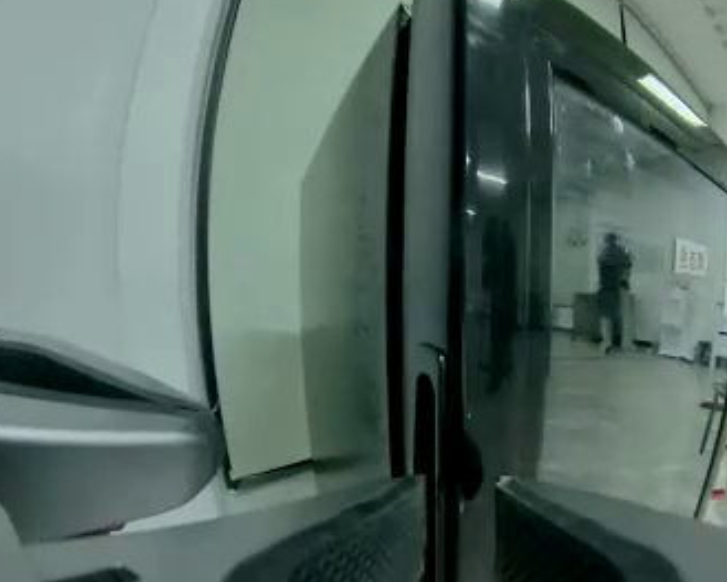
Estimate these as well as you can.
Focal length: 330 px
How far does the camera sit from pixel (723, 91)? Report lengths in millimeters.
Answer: 1620 mm
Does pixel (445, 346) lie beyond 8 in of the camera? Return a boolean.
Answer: false
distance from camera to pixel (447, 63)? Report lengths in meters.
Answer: 0.102 m
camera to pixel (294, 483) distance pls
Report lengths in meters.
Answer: 0.770 m
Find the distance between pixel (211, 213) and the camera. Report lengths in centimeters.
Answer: 66.7 cm
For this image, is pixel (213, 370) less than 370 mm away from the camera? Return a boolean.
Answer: false
